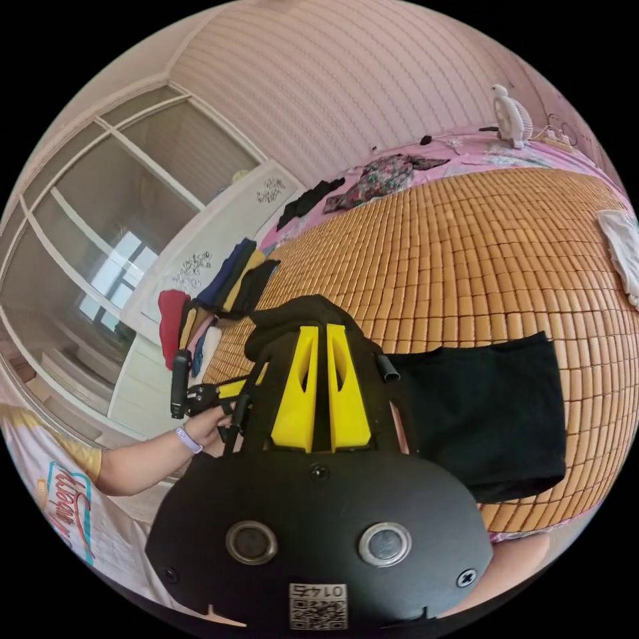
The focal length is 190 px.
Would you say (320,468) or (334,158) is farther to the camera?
(334,158)

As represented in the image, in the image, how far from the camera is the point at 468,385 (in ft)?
0.610

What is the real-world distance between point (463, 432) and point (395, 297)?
261 mm

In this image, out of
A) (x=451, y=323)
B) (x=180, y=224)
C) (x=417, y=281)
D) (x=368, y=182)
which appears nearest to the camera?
(x=451, y=323)

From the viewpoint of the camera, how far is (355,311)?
39.1cm

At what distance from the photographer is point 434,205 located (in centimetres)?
40.5

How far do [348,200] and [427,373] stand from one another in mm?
771

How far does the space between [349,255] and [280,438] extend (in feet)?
1.756

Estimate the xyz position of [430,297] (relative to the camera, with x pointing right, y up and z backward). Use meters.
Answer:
(0.195, 0.046, -0.294)

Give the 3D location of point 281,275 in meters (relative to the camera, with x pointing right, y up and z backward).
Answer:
(-0.168, 0.204, -0.767)

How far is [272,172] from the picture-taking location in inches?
55.91

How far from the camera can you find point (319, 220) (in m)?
0.888

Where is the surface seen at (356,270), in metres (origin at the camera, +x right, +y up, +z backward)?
(0.093, 0.138, -0.465)

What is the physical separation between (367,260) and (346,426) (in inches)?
18.22

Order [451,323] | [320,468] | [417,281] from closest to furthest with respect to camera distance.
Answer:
[320,468] < [451,323] < [417,281]

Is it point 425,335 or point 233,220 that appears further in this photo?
point 233,220

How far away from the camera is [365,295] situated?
1.304 feet

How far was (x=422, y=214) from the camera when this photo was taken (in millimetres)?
418

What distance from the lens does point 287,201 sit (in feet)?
4.946

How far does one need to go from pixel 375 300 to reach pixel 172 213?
161.8cm

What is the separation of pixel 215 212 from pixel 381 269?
135.7 centimetres

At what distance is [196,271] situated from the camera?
1.031 m

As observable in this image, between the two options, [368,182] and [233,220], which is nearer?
[368,182]
